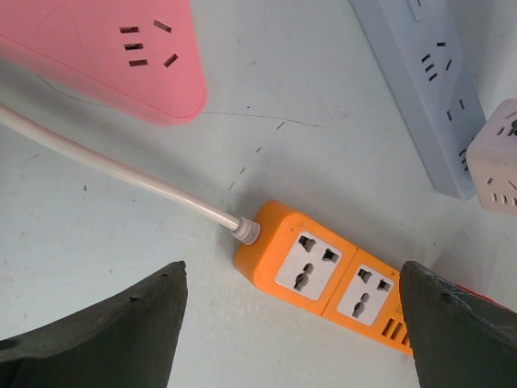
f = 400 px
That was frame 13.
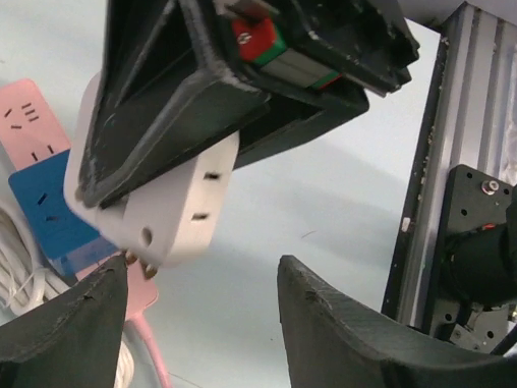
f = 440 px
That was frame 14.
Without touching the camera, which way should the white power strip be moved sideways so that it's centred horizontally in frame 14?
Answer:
Right.
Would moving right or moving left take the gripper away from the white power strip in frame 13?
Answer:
Left.
